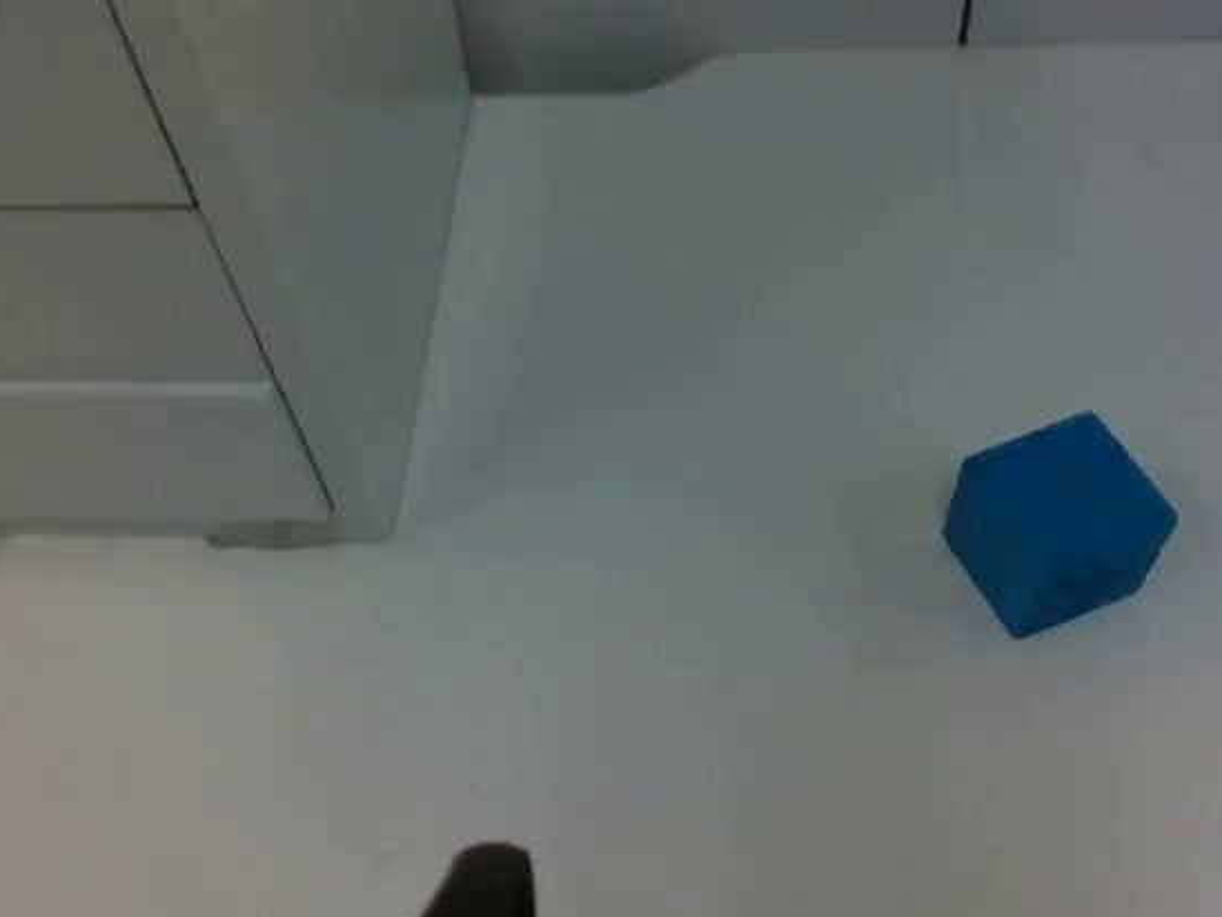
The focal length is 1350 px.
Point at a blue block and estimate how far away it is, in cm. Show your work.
Position in the image: (1060, 524)
Opposite edges: (961, 562), (1154, 483)
Size in the image = sqrt((1154 - 961)^2 + (562 - 483)^2) = 209 px
True size ≈ 6.9 cm
Distance from the camera = focal length * true size / size in the image = 1350 * 6.9 / 209 = 44.6 cm
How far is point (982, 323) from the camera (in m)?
0.557
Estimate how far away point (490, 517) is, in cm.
52.4
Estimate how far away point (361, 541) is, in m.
0.521
